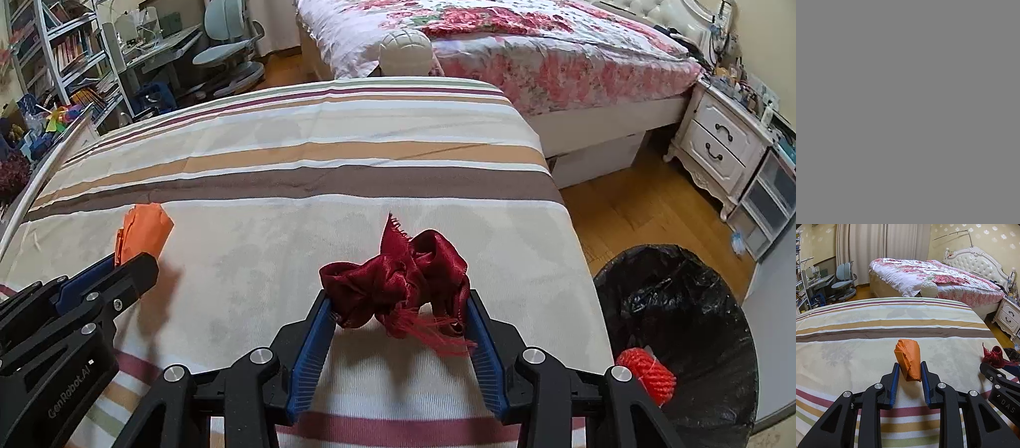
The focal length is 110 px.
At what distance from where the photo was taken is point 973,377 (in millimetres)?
135

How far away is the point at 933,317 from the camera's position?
248 millimetres

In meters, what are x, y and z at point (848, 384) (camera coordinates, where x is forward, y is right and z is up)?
(0.120, -0.085, -0.067)

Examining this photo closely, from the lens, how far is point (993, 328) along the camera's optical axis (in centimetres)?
130.4

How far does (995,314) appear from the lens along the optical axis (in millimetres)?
1313

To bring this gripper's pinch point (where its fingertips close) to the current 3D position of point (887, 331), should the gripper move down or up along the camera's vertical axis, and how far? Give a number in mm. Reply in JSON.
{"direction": "up", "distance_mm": 49}

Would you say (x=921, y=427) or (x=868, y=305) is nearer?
(x=921, y=427)

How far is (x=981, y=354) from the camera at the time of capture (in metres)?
0.169

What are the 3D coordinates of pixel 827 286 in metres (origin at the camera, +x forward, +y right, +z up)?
(1.721, -1.866, 1.167)

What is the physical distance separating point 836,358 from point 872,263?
5.863 feet

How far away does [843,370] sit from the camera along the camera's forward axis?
0.443 feet

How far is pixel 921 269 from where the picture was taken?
80.4 centimetres

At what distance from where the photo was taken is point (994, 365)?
0.121 m

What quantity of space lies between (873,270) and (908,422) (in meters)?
1.530

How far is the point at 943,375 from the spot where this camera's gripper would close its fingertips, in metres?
0.053

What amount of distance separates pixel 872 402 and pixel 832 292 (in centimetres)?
277.0

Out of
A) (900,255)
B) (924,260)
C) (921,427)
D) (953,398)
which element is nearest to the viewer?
(953,398)

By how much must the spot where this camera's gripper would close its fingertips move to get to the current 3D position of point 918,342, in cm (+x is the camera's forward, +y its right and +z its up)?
(5.6, 1.6, 2.9)

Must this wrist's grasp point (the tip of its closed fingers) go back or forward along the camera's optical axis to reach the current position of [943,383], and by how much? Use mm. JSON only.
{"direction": "back", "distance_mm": 53}

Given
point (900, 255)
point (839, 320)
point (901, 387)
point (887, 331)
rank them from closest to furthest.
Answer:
1. point (901, 387)
2. point (887, 331)
3. point (839, 320)
4. point (900, 255)

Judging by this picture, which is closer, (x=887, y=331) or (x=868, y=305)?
(x=887, y=331)

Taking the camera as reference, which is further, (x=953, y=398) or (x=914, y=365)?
(x=914, y=365)

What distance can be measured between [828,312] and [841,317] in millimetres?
89

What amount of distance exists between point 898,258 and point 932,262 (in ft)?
3.057

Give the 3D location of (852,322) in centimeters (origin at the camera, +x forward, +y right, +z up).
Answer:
(22.4, -13.0, 3.2)

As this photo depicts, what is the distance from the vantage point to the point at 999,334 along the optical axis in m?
1.212

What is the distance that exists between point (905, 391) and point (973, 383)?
103 millimetres
